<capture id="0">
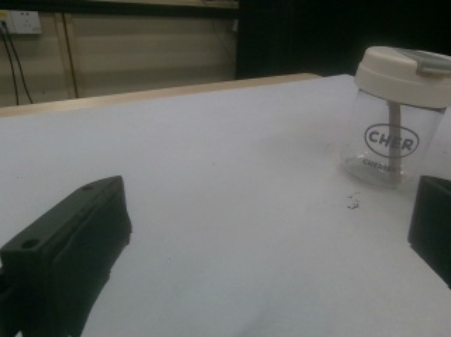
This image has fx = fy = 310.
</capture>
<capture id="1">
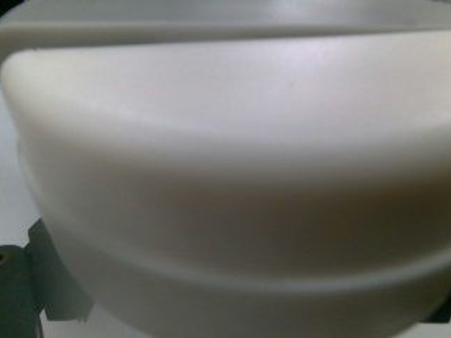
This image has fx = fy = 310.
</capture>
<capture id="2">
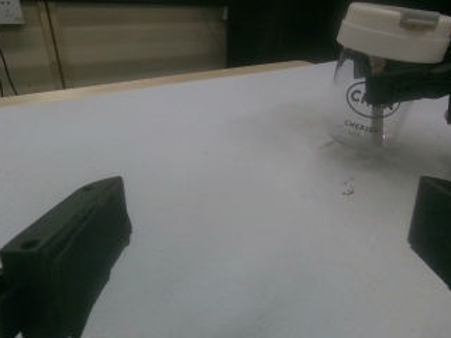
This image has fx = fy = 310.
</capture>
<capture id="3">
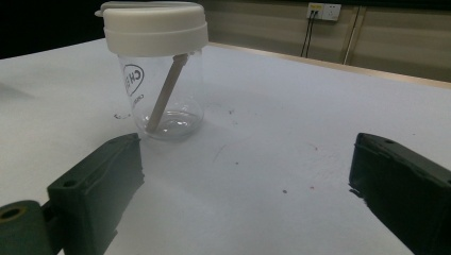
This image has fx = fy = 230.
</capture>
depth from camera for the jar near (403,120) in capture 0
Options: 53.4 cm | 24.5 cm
24.5 cm
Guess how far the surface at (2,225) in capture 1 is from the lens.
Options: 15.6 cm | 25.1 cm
15.6 cm
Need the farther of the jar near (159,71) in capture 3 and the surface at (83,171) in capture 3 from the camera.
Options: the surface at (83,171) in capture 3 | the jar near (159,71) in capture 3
the jar near (159,71) in capture 3
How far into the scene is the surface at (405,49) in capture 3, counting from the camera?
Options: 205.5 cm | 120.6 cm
120.6 cm
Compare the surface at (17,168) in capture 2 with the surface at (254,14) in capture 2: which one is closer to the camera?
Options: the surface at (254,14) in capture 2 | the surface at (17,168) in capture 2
the surface at (17,168) in capture 2
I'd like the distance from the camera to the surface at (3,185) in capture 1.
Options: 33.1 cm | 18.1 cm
18.1 cm
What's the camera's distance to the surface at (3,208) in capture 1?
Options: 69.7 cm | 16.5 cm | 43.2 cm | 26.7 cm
16.5 cm
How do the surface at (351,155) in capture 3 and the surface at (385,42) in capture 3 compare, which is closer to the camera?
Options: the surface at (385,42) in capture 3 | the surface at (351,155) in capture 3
the surface at (351,155) in capture 3
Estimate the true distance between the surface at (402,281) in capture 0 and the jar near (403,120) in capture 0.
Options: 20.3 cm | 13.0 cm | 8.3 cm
13.0 cm
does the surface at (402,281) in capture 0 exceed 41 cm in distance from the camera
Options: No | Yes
No
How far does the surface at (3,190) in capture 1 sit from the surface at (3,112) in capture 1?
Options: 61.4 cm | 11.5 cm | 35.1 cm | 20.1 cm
11.5 cm
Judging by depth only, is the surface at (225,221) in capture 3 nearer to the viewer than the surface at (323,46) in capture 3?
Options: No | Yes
Yes
